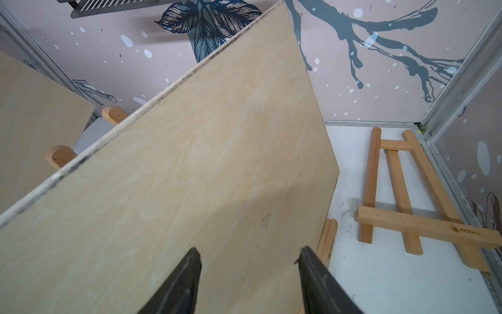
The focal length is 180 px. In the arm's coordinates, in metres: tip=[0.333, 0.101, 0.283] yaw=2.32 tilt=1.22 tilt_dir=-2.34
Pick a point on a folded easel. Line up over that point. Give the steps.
Folded easel: pixel (424, 228)
Going straight down, the gripper lands at: (267, 293)
Gap right in the picture ≈ 0.258 m
Gap up in the picture ≈ 0.089 m
Picture right, in the arm's axes = (cos(yaw), sin(yaw)) = (cos(2.32), sin(2.32)) = (-0.681, 0.732)
Picture up, in the arm's axes = (-sin(yaw), cos(yaw)) = (-0.732, -0.681)
Move = gap right * picture right + gap up * picture up = 0.258 * (-0.681, 0.732) + 0.089 * (-0.732, -0.681) = (-0.241, 0.128) m
Goal = tip + move = (0.333, 0.101) + (-0.241, 0.128) = (0.092, 0.229) m
Length of the move = sqrt((-0.241)^2 + 0.128^2) = 0.273 m
Already lined up (within 0.02 m)? 0.273 >= 0.02, so no
